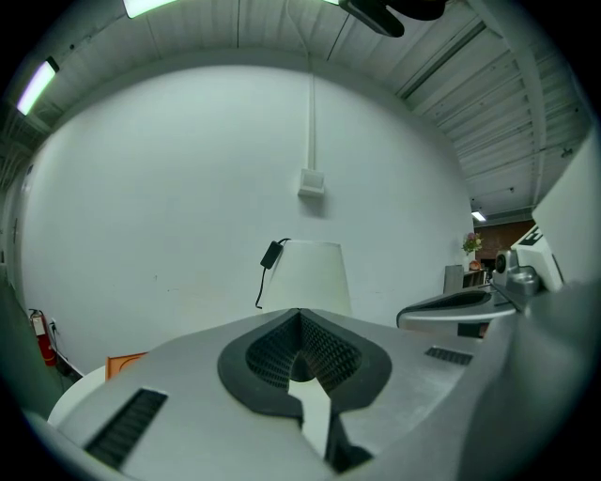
From the viewpoint of this photo, pixel <312, 250> is 28.3 centimeters away.
Of pixel <341, 298> and pixel <182, 292>, the lower depth value goes to pixel <341, 298>.
The camera is separated from pixel <229, 121> by 45.0 centimeters.
Seen from the camera, pixel <416, 191> lies at a depth of 68.3 centimeters.
Pixel <229, 121> and pixel <198, 223> are 44.2 centimeters apart.
